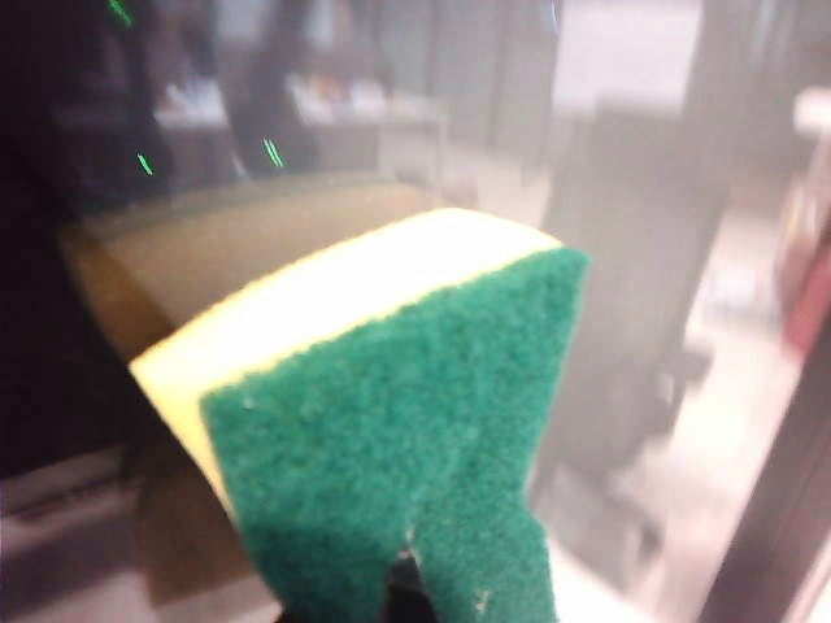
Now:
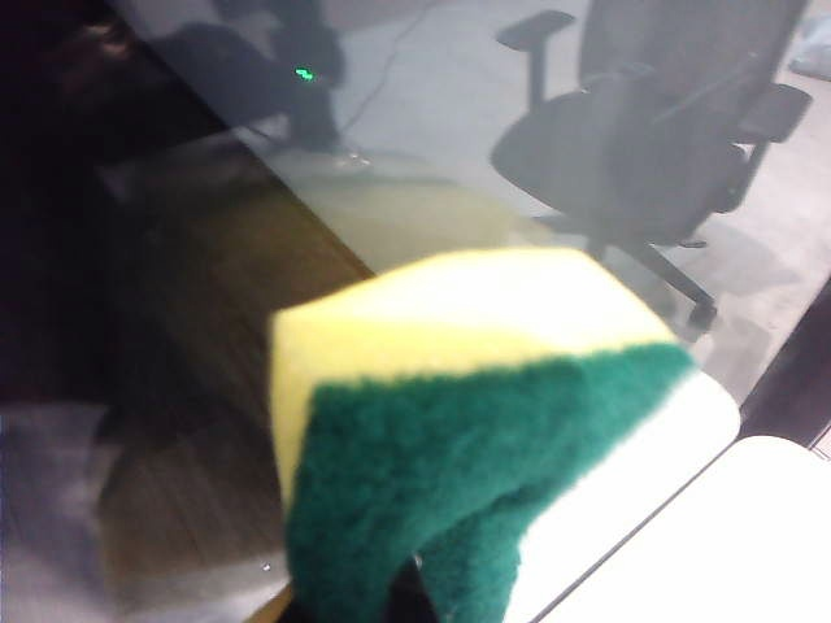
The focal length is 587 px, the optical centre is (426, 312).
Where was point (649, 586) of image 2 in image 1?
out of view
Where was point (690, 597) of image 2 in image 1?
out of view
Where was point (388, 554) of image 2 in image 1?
on the gripper
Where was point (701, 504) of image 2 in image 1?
out of view
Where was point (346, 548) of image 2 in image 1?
on the gripper
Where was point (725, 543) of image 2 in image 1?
out of view
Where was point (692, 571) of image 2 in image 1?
out of view
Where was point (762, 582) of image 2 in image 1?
out of view
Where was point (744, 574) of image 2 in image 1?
out of view
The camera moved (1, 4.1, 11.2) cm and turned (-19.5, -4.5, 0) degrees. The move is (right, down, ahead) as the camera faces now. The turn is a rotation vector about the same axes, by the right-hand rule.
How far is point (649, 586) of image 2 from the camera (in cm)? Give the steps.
Same point in image 1: out of view, so can't triangulate
Depth: about 43.3 cm
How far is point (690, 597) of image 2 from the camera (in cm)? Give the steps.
Same point in image 1: out of view, so can't triangulate
Depth: about 42.8 cm
